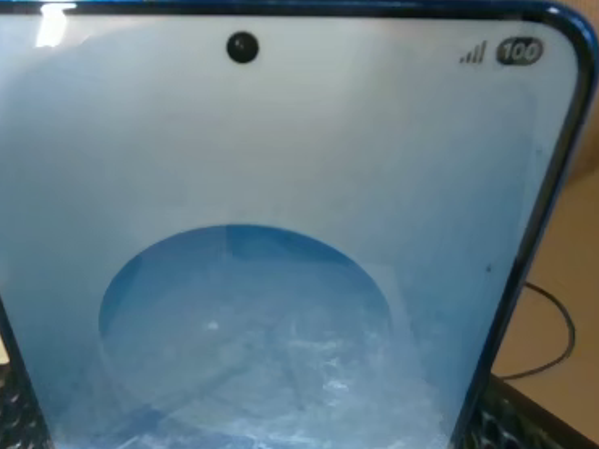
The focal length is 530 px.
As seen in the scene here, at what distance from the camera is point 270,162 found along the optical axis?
2.45 inches

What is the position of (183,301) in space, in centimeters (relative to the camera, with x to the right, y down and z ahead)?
(-1.7, 1.1, 7.5)

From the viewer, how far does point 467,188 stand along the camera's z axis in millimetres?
66

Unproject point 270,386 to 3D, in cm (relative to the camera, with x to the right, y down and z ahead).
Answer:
(-0.5, 2.6, 8.5)

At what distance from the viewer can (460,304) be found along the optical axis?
0.076 m

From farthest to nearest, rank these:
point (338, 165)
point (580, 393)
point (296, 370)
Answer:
point (580, 393) → point (296, 370) → point (338, 165)

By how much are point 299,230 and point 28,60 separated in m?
0.037

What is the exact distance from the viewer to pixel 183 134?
6.0 cm

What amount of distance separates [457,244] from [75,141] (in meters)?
0.050

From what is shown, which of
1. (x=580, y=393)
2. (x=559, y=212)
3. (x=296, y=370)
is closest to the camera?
(x=296, y=370)

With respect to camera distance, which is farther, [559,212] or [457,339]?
[559,212]

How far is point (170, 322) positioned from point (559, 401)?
0.833 meters

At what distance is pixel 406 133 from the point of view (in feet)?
0.200

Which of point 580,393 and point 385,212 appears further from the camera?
point 580,393

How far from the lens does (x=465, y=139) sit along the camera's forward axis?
0.203 ft

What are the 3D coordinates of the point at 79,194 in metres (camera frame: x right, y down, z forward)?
(-0.028, -0.004, 0.064)

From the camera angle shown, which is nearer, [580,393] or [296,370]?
[296,370]

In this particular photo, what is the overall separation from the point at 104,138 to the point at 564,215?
0.877 m

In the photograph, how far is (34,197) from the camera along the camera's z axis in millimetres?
64

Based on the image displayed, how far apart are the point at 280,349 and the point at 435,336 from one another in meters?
0.023

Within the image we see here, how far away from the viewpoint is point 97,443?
0.298 ft

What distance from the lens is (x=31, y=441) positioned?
0.299 ft
